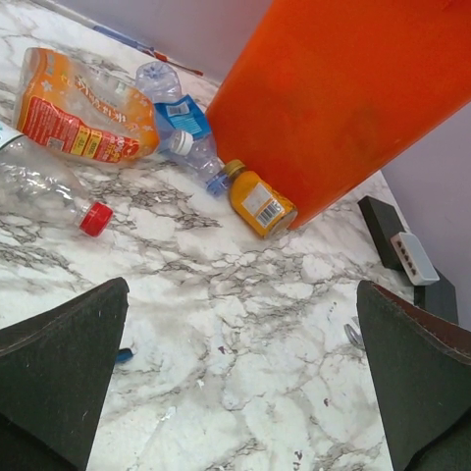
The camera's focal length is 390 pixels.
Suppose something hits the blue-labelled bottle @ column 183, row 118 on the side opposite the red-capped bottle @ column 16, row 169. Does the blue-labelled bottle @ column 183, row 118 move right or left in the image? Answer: Left.
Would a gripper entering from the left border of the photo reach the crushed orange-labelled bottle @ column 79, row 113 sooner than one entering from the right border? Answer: Yes.
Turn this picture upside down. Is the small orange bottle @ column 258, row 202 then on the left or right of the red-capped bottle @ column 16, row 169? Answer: Left.
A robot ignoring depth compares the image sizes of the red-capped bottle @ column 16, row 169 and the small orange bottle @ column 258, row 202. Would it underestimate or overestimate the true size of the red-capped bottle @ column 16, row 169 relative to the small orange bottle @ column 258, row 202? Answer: Overestimate.
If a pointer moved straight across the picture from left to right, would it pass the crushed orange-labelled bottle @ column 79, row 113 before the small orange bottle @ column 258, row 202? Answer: Yes.
